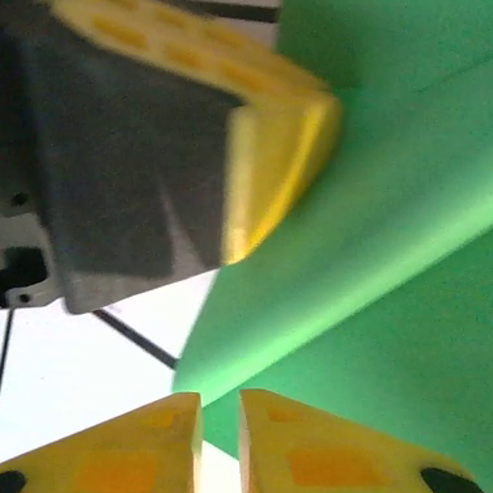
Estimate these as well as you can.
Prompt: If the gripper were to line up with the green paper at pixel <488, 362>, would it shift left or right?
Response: right

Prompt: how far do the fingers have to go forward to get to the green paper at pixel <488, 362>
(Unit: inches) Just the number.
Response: 0.4

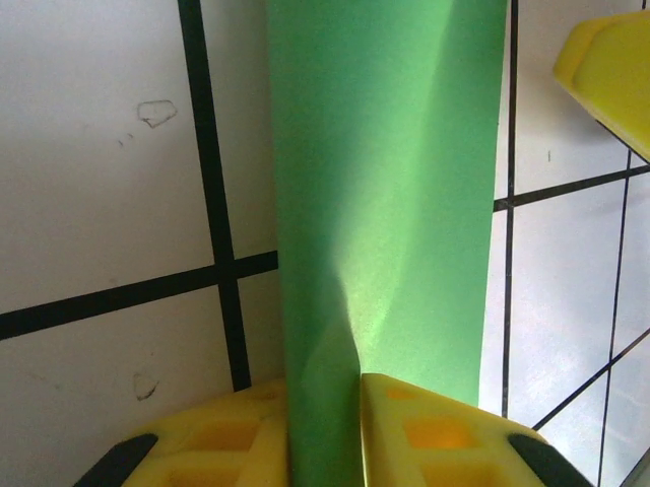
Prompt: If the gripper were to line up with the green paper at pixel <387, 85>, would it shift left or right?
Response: right

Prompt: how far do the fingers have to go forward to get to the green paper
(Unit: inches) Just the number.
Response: 1.3

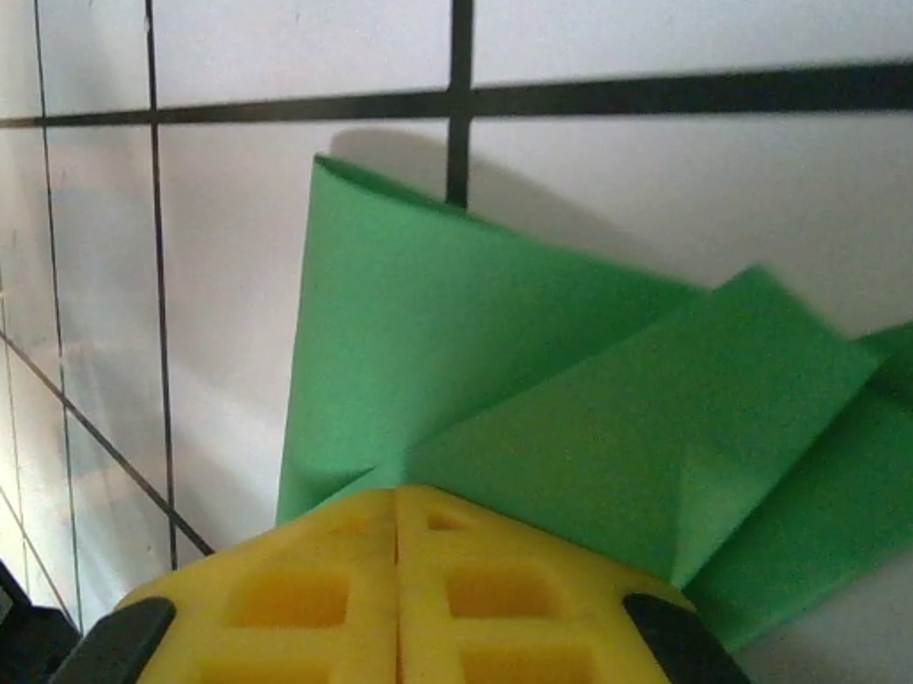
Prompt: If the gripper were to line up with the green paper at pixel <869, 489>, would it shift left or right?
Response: right

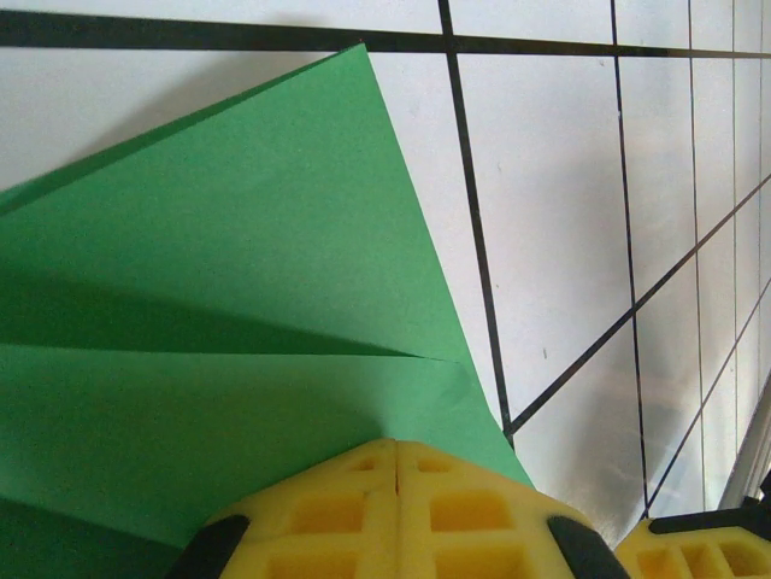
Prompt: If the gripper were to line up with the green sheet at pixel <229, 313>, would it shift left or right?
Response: left

